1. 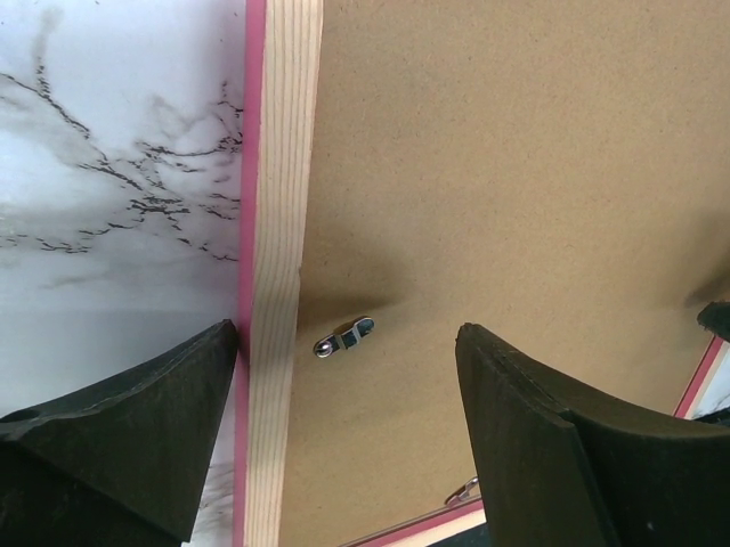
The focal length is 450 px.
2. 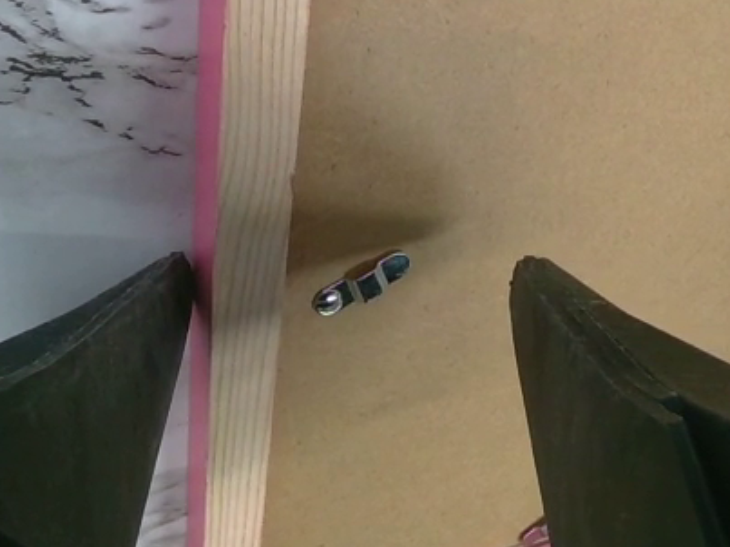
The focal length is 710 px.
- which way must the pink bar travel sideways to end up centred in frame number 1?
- Right
